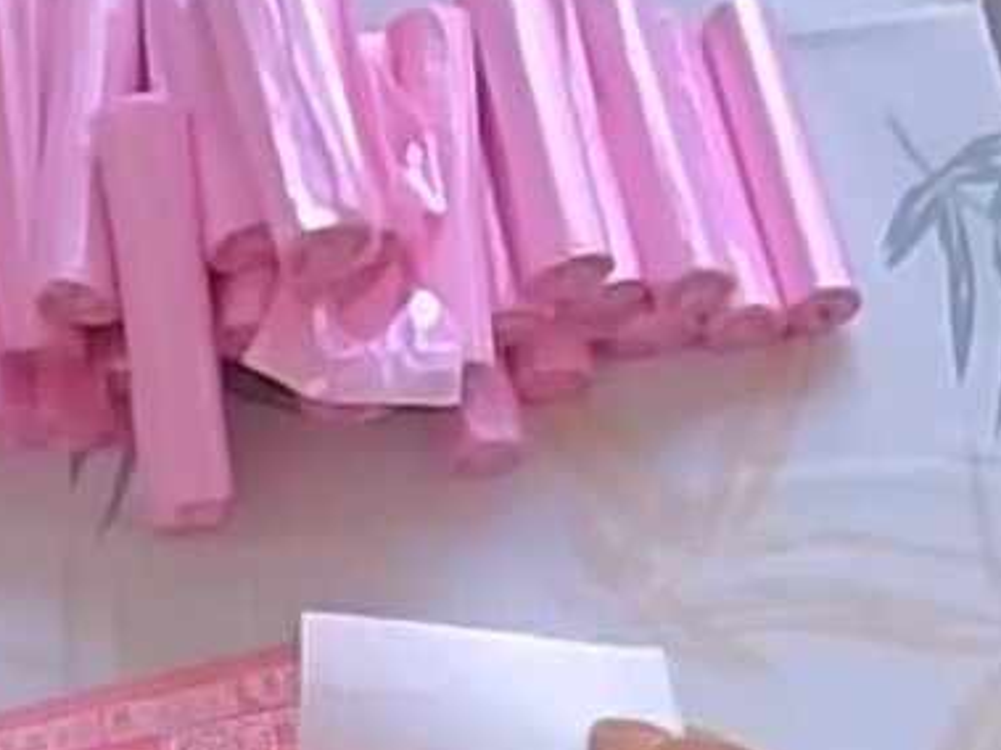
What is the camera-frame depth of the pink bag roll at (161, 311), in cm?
63.4
